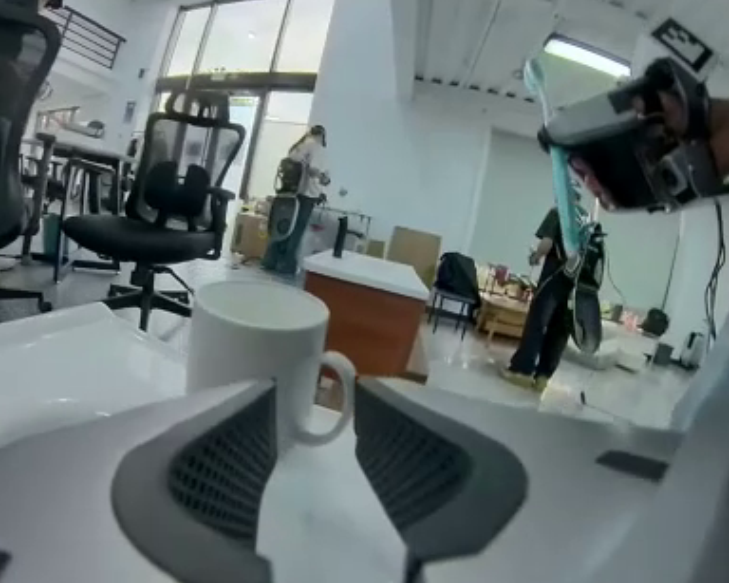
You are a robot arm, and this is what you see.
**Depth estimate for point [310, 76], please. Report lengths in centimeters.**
330.5 cm from the camera.

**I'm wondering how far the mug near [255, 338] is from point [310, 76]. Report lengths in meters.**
Estimated: 4.443 m.

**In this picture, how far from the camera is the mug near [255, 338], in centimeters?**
It's about 14.2 cm away.

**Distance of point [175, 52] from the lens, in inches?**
Roughly 131.0 in from the viewpoint.

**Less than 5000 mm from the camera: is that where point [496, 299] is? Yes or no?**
yes

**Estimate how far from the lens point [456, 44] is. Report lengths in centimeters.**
Its depth is about 219.3 cm.

